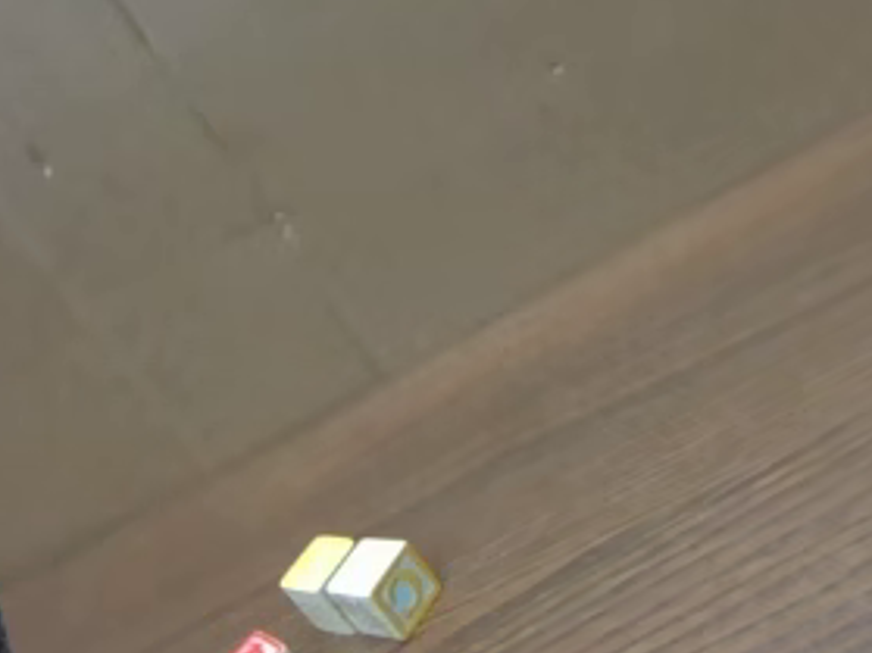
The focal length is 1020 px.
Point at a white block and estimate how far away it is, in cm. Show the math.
Location: (320, 560)
Edge pixels: (316, 539), (319, 626)
Span in pixels = √((319 − 316)² + (626 − 539)²) = 87 px
True span ≈ 3.9 cm
Distance = focal length × true span / span in pixels = 1020 × 3.9 / 87 = 45.7 cm
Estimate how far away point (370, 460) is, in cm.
58.5
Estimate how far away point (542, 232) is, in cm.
62.9
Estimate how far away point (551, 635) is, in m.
0.38
